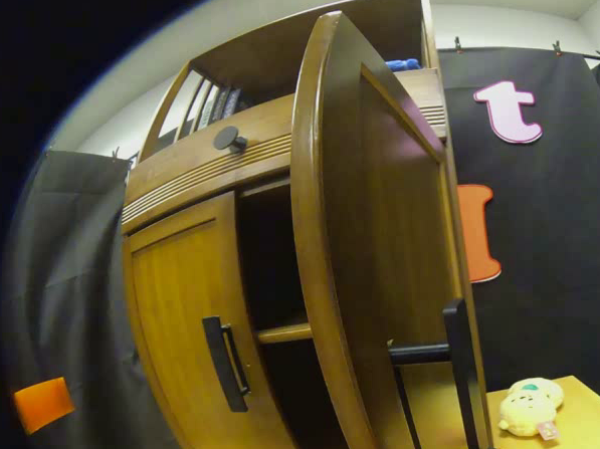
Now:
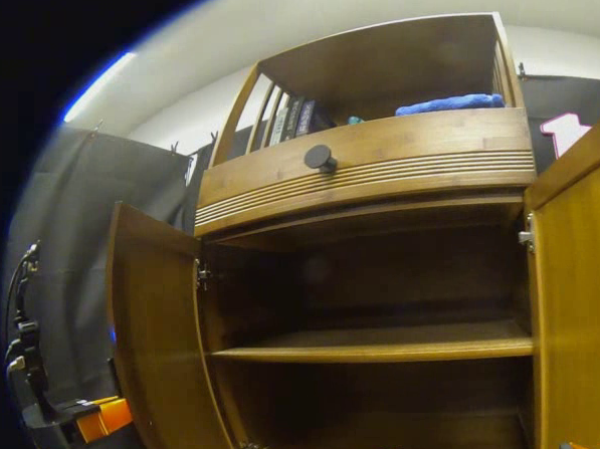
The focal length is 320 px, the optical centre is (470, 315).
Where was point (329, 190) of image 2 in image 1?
[238, 169]
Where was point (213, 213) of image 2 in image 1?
[137, 208]
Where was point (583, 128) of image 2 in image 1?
[519, 94]
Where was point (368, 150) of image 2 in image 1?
[275, 125]
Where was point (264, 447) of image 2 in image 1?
hidden
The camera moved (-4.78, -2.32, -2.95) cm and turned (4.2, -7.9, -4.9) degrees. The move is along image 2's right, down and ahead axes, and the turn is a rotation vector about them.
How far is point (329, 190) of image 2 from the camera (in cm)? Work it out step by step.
Same point in image 1: (238, 169)
Lens distortion: too large to triangulate
Depth: about 38.2 cm
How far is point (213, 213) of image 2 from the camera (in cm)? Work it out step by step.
Same point in image 1: (137, 208)
Lens distortion: too large to triangulate
Depth: about 37.9 cm
